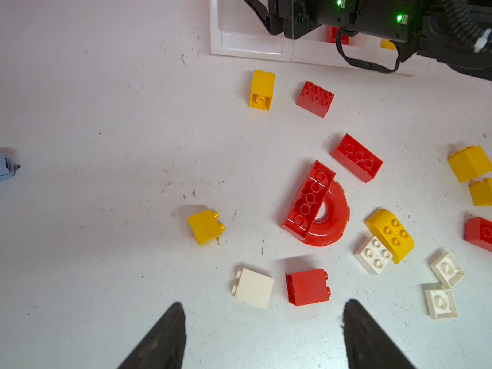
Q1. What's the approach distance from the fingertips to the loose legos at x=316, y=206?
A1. 20.0 cm

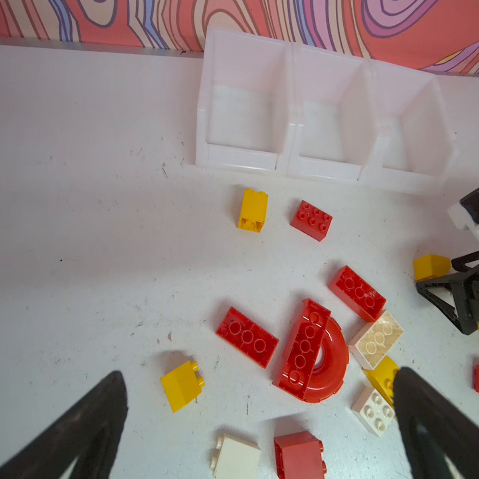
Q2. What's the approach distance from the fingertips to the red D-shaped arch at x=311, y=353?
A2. 15.2 cm

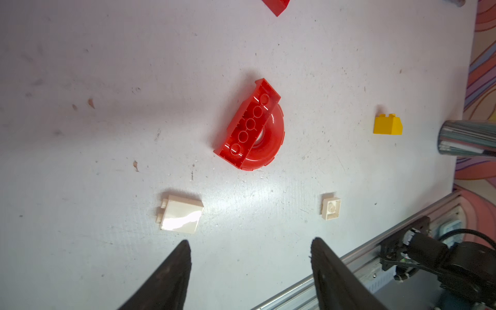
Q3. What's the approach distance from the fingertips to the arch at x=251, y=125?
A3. 12.9 cm

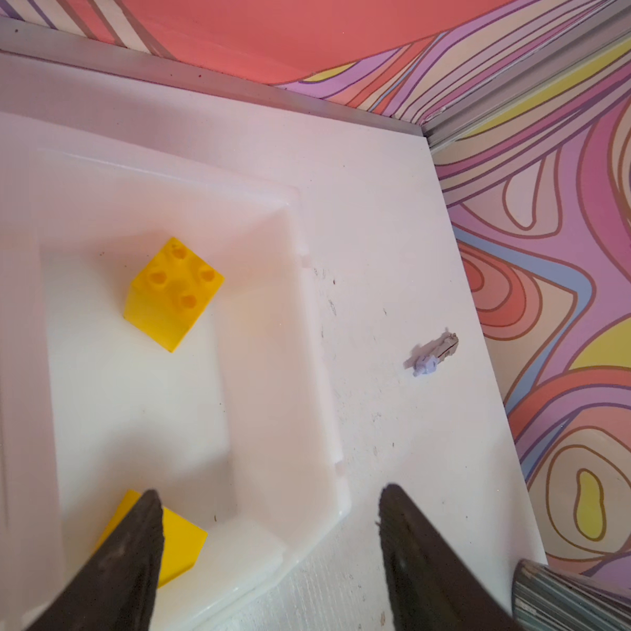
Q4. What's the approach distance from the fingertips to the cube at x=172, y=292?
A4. 8.8 cm

